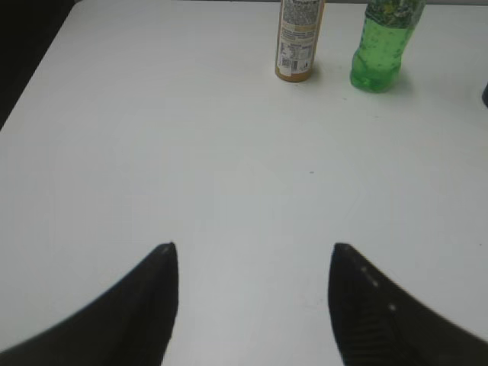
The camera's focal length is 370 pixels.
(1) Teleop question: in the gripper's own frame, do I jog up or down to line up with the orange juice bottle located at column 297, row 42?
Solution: Up.
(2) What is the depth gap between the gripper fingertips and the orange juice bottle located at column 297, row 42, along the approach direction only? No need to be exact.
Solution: 393mm.
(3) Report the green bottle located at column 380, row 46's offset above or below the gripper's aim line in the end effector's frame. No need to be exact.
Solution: Up by 55mm.
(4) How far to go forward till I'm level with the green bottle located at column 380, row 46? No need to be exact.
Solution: 375mm.
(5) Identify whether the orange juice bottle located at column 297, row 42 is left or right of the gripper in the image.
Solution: Right.
